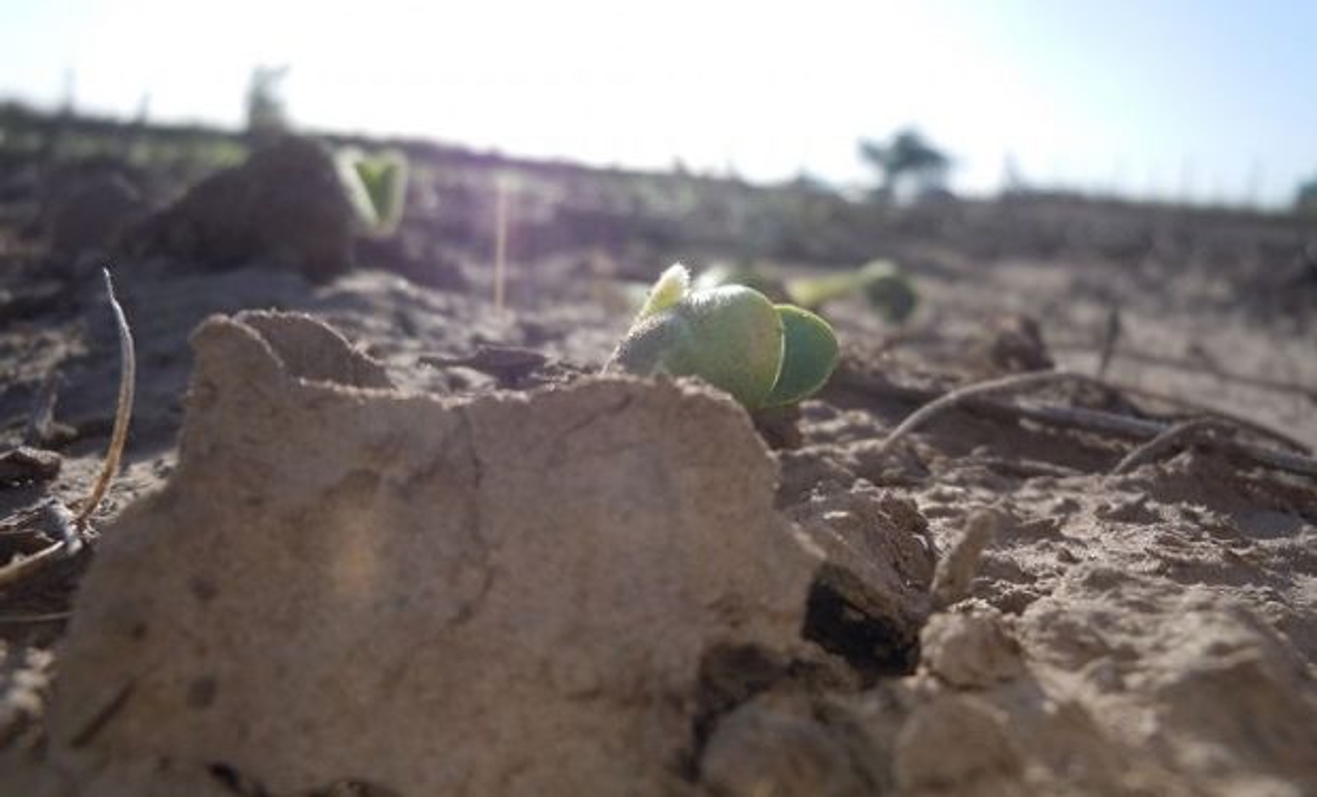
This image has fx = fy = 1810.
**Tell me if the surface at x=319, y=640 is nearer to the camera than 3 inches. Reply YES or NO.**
NO

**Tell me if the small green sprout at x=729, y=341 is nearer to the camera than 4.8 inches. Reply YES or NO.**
NO

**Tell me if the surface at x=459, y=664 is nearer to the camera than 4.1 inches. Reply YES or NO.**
NO

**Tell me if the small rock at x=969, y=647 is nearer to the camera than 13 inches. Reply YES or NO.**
YES

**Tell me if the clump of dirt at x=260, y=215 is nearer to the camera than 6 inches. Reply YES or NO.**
NO

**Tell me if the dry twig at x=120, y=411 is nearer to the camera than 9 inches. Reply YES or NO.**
YES

